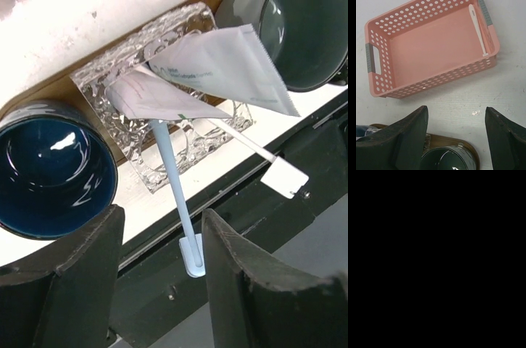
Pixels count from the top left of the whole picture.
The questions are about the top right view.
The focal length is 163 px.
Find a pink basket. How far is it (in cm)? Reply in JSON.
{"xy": [433, 48], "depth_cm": 44.0}
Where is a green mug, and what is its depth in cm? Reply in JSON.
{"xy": [451, 165], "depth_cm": 33.1}
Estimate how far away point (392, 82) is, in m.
0.433
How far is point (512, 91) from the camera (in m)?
0.364
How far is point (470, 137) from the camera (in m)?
0.364
